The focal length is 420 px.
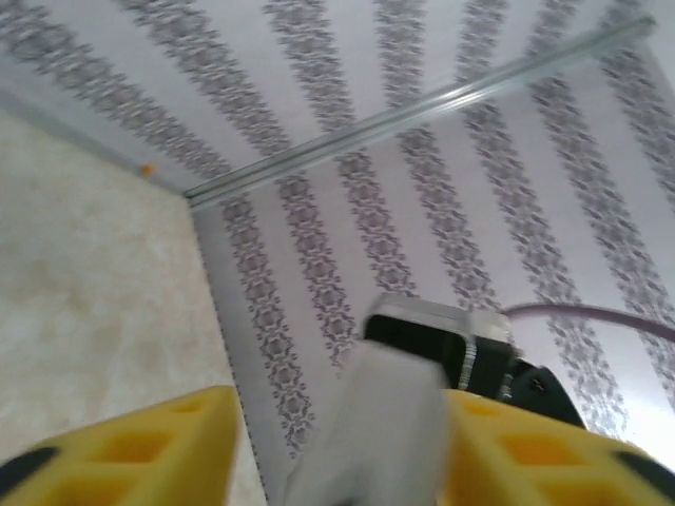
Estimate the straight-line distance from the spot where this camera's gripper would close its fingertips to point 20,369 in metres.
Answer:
0.400

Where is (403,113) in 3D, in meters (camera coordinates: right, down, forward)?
(0.145, -0.286, 0.826)

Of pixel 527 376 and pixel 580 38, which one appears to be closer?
pixel 527 376

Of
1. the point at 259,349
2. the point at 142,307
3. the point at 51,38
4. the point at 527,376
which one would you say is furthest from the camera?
the point at 259,349

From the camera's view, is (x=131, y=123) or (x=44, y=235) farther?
(x=131, y=123)

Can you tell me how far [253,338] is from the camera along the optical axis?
846 mm

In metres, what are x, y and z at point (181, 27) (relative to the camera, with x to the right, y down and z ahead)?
(-0.175, -0.269, 0.483)

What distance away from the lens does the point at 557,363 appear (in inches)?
28.99

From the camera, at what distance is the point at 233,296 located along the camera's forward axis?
2.820ft

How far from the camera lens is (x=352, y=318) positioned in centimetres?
81.4

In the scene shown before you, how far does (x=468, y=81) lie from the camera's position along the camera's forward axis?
0.805m

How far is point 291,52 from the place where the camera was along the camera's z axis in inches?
22.91

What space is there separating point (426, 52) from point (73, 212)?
580 millimetres

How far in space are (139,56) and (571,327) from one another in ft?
2.620

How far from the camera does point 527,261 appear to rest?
76.7 centimetres

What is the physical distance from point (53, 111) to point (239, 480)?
60.2cm

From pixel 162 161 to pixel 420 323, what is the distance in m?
0.703

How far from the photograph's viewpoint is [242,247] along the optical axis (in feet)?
2.886

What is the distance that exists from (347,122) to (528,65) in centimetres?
36.5

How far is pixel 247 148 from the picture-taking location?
2.613 ft

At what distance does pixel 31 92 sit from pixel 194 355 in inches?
16.53

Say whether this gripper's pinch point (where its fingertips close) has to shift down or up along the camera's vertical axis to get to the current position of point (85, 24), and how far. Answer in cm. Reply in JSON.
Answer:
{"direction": "up", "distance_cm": 28.2}

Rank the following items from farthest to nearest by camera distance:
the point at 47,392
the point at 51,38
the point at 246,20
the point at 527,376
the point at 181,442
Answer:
the point at 246,20
the point at 51,38
the point at 47,392
the point at 527,376
the point at 181,442

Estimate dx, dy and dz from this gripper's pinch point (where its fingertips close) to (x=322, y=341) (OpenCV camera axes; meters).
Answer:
(-0.017, 0.132, 0.725)

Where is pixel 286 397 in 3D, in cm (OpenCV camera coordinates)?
(-8.7, 27.8, 81.6)

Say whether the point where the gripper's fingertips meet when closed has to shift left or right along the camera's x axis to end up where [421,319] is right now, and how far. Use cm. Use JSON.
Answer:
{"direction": "right", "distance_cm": 3.5}
